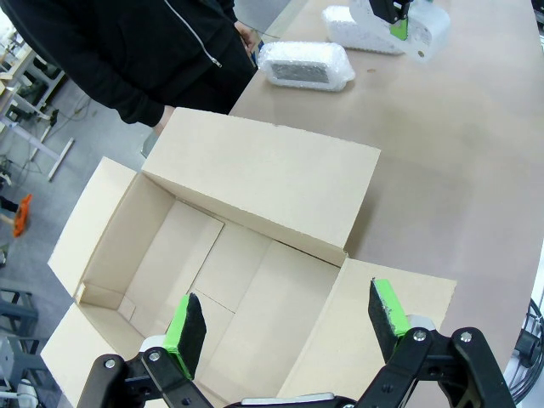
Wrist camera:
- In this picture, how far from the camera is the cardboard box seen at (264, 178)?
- 37.1 centimeters
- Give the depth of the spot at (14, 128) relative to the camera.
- 205.9 centimeters
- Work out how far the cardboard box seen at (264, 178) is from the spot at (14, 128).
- 298.4 centimeters
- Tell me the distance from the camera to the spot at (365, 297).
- 27.5 centimeters
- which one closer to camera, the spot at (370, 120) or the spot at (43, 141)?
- The spot at (370, 120)
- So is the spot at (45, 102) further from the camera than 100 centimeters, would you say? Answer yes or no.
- Yes
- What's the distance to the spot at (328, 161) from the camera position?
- 34.7 centimeters
